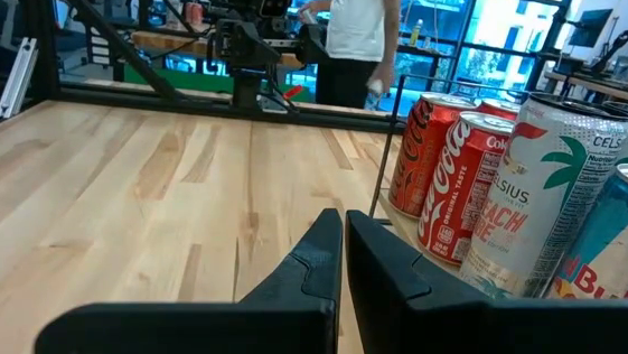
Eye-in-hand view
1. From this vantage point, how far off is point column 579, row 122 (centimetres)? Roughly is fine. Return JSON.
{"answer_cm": 20}
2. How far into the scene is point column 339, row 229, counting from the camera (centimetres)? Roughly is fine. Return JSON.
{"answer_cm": 9}
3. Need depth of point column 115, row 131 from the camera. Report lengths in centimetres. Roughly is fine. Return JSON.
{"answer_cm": 55}
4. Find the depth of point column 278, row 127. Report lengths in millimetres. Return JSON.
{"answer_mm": 673}
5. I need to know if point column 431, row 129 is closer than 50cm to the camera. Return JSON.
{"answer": true}
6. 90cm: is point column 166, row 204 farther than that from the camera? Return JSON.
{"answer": false}
